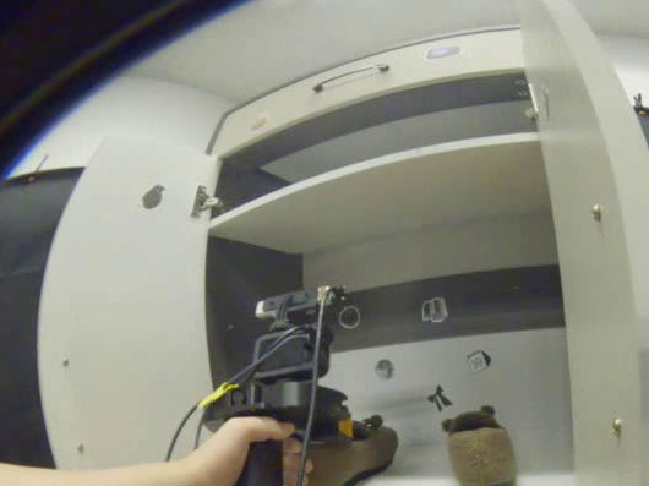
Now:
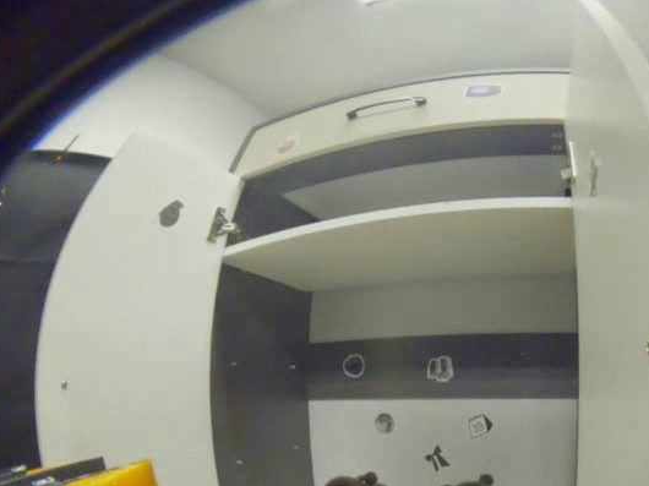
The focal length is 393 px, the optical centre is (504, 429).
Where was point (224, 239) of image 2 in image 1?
[208, 213]
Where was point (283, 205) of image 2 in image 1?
[262, 176]
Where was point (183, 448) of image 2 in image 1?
[186, 410]
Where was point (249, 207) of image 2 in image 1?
[229, 182]
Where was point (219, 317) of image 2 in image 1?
[211, 285]
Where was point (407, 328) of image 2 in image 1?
[397, 276]
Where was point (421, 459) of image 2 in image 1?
[424, 400]
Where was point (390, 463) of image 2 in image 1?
[393, 406]
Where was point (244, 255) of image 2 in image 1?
[229, 224]
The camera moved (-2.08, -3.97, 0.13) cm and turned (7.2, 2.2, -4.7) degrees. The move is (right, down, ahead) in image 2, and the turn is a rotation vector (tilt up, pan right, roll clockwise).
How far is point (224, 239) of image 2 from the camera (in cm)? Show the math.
In image 1: (208, 213)
Lens distortion: too large to triangulate
Depth by eye ≈ 37.2 cm
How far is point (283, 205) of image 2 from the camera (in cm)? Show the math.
In image 1: (262, 176)
Lens distortion: too large to triangulate
Depth by eye ≈ 48.3 cm
